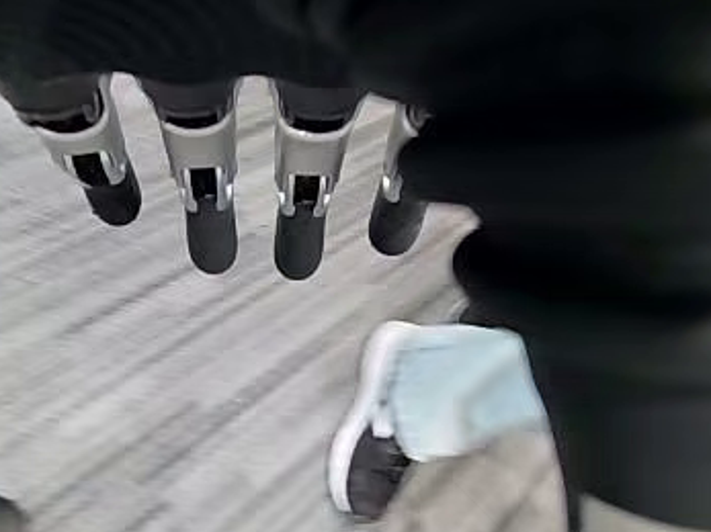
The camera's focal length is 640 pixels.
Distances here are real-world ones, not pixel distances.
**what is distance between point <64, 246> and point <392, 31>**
57.9 centimeters

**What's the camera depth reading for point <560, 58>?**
5.0 centimeters

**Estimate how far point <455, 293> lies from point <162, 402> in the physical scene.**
46.0 centimeters

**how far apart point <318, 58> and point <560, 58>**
4.0 centimeters

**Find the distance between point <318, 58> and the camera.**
8.3 centimeters

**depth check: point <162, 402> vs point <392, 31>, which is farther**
Point <162, 402>

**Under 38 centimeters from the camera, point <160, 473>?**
No

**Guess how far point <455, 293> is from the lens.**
90.5 centimeters

